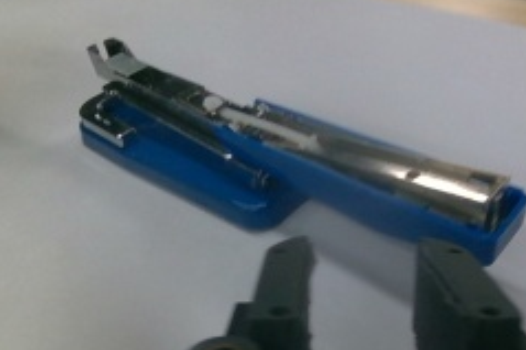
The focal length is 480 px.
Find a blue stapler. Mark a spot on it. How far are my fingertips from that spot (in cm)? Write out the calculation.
Where the fingertips would meet: at (358, 275), depth ≈ 11.2 cm
Blue stapler: at (254, 157), depth ≈ 17.8 cm
Forward = object depth − fingertip depth = 17.8 − 11.2 = 6.6 cm
Right of the fingertips ≈ -3.3 cm
Down from the fingertips ≈ -4.0 cm
Straight-line distance = √(forward² + right² + down²) = √(6.6² + (-3.3)² + (-4.0)²) = 8.4 cm
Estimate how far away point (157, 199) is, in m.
0.205
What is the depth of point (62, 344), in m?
0.156
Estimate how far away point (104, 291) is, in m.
0.171
